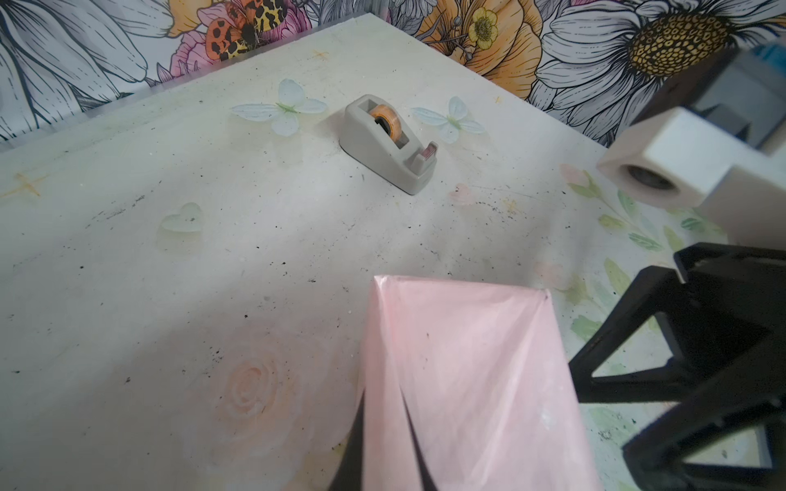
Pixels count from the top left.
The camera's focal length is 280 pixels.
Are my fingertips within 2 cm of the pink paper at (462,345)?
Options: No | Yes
No
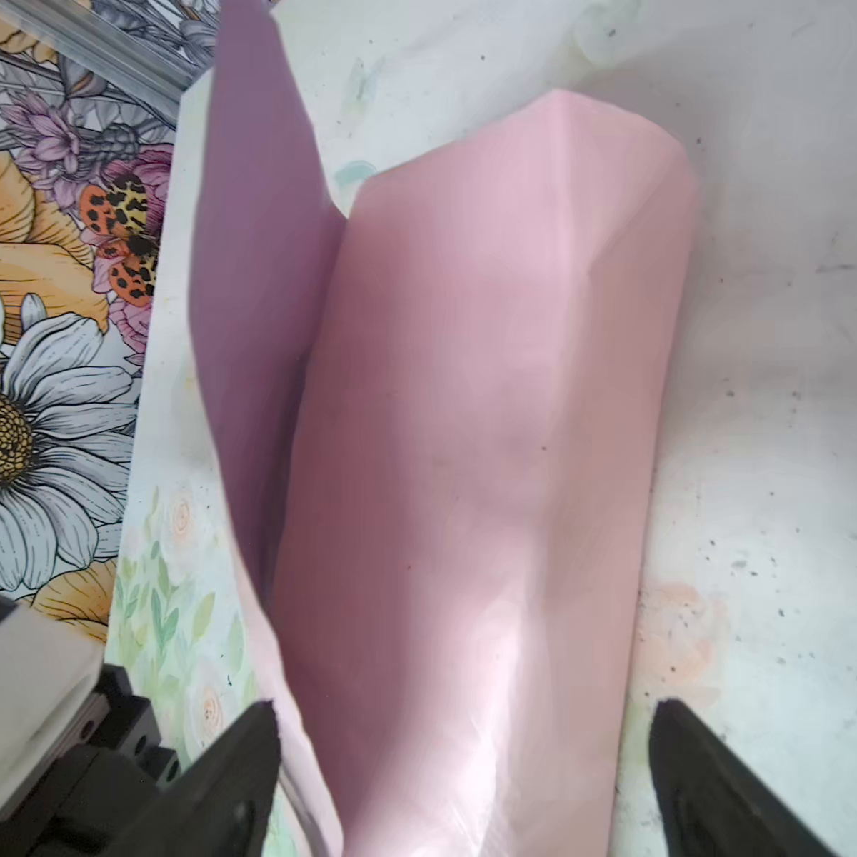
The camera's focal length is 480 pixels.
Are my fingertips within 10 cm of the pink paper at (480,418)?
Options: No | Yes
Yes
